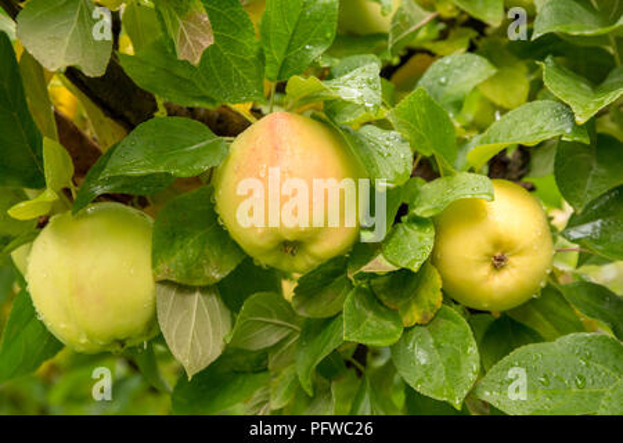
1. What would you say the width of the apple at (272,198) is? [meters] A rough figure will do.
roughly 0.07 metres
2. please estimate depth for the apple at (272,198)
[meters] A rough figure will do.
It's about 0.55 metres away.
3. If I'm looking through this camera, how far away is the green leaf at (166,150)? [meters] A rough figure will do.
It's roughly 0.56 metres from the lens.
